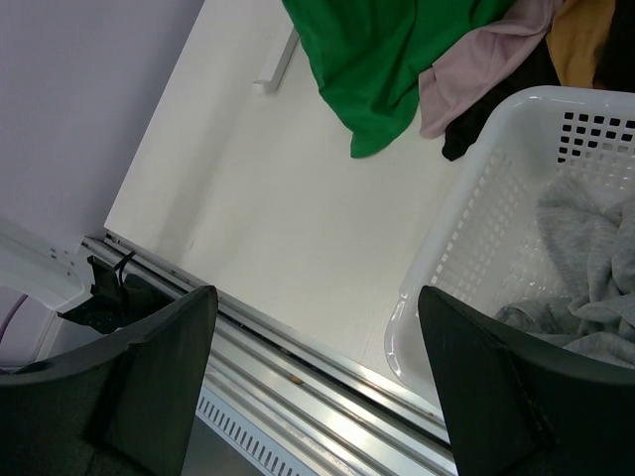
[request] Sorting the image centre and the grey garment at column 585, row 248 by x descending, which comes first, the centre or the object?
[reply] the object
[request] Moving the basket at column 437, row 268 which way, left or right, would make it more off-centre in the picture?
[reply] right
[request] If this photo were printed on thin paper and viewed from the printed side, on which side would the basket at column 437, row 268 be: right or left?
[reply] right
